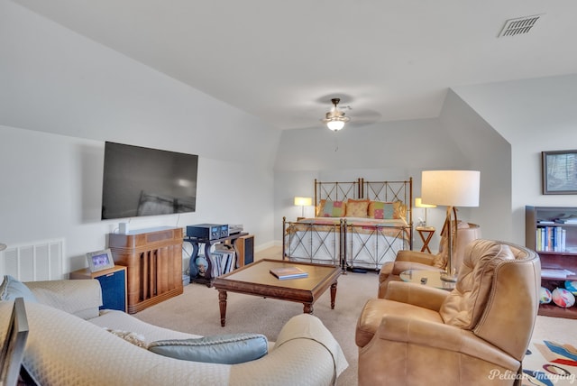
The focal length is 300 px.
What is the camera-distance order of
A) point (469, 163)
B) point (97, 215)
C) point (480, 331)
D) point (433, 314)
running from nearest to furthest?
point (480, 331)
point (433, 314)
point (97, 215)
point (469, 163)

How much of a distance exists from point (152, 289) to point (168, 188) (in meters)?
1.30

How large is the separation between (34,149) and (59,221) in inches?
29.7

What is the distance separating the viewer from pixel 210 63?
319 cm

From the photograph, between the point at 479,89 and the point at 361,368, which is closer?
the point at 361,368

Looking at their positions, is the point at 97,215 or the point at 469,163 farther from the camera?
the point at 469,163

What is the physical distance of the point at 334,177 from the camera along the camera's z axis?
7.07m

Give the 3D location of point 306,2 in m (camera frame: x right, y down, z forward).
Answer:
(0.13, -1.37, 2.14)

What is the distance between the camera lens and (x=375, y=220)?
606 centimetres

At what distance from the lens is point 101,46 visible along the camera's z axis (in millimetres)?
2760

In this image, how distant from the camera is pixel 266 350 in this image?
1.17m

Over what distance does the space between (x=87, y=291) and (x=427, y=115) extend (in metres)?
5.69

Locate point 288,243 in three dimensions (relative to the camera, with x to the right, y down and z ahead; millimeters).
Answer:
(-8, 939, 5512)

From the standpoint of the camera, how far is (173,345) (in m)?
1.03

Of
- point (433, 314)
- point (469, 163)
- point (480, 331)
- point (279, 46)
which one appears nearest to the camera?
point (480, 331)

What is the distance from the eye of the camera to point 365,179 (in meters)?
6.82

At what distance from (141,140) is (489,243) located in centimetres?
391

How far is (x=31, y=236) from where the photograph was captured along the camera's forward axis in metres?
2.86

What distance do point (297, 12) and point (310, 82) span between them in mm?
1475

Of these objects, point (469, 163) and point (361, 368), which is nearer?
point (361, 368)

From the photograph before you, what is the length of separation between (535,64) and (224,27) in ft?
10.6

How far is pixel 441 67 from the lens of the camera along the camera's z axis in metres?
3.28

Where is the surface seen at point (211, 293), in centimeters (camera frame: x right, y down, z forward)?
(-103, 134, 398)
